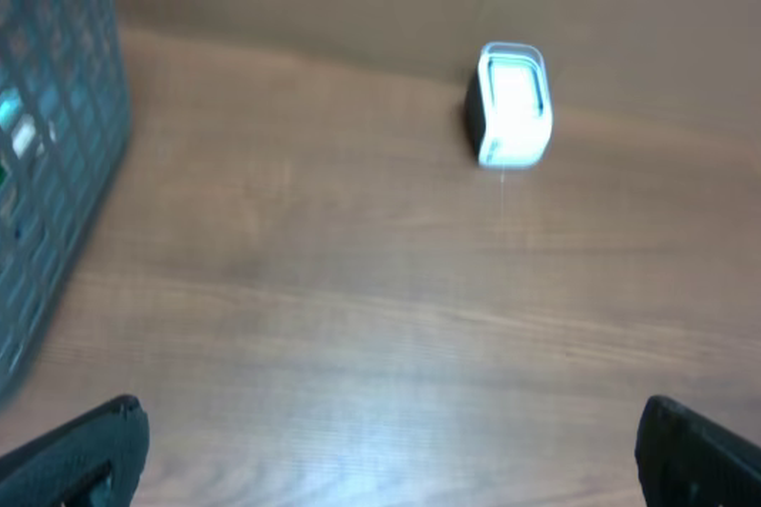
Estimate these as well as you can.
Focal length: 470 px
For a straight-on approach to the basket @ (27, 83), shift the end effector 22.3 cm to the left and 4.4 cm up.
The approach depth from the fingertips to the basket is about 23.3 cm.
